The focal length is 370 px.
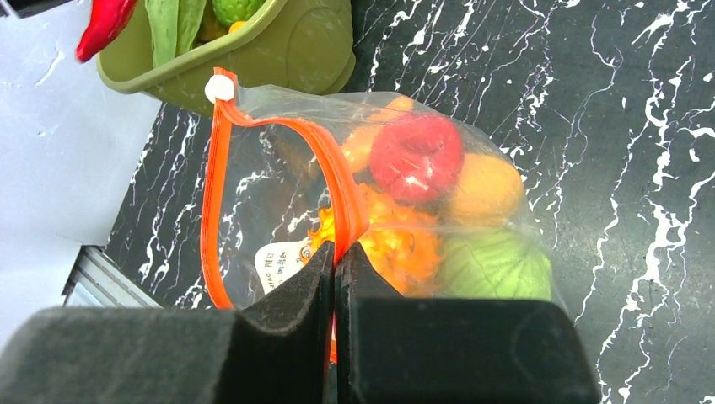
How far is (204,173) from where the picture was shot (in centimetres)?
54.5

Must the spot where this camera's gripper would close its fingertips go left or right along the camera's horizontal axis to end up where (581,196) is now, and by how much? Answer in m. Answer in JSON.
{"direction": "right", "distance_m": 0.209}

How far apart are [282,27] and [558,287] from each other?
1.115 ft

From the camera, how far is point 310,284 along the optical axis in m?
0.10

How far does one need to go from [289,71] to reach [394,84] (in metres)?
0.12

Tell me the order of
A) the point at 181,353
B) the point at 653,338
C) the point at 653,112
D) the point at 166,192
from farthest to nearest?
1. the point at 166,192
2. the point at 653,112
3. the point at 653,338
4. the point at 181,353

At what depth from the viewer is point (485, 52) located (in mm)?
389

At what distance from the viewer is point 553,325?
3.3 cm

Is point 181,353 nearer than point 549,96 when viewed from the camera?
Yes

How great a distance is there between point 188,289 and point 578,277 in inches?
18.95

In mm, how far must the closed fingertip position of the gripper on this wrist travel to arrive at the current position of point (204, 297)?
420

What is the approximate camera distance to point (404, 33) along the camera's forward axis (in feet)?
1.43

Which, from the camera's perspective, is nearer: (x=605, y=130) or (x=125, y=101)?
(x=605, y=130)

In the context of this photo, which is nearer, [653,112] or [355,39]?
[653,112]

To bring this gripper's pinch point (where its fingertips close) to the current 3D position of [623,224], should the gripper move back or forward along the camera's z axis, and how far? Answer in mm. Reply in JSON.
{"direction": "forward", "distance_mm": 159}

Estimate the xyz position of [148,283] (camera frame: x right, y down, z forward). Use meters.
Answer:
(-0.321, 0.119, 0.556)

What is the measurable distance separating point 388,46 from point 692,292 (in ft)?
1.25

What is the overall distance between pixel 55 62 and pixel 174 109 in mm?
161

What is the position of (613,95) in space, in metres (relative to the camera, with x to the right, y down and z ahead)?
(0.232, -0.100, 0.329)

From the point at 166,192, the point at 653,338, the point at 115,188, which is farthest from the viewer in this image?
the point at 115,188

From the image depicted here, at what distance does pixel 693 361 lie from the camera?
274mm

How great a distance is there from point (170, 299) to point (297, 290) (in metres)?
0.52

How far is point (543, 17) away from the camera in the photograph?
369 millimetres

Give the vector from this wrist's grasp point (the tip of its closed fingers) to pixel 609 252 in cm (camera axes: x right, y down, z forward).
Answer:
(22.3, 2.3, 16.0)

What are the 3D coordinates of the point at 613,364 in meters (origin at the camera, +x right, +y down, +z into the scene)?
(0.208, 0.129, 0.295)

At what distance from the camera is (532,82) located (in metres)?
0.36

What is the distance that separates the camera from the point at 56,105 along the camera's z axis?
0.53m
